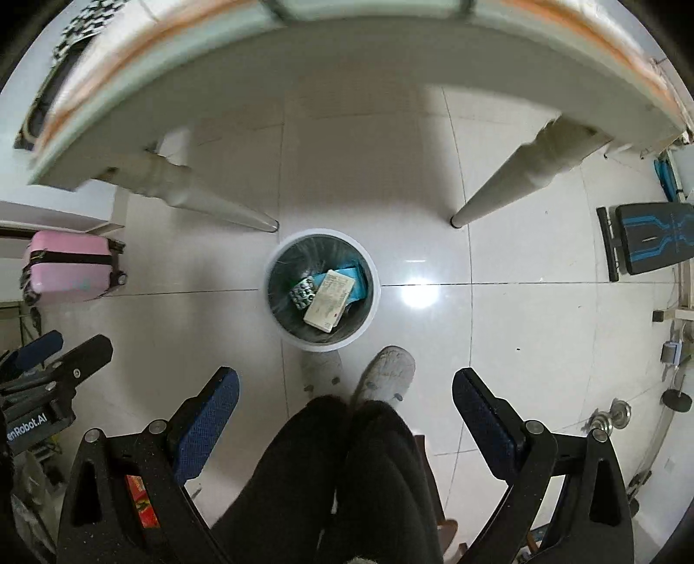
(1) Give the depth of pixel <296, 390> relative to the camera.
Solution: Approx. 80.7 cm.
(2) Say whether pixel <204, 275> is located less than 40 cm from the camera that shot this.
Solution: Nope.
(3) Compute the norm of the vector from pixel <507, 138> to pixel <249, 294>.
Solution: Approx. 104.5 cm.
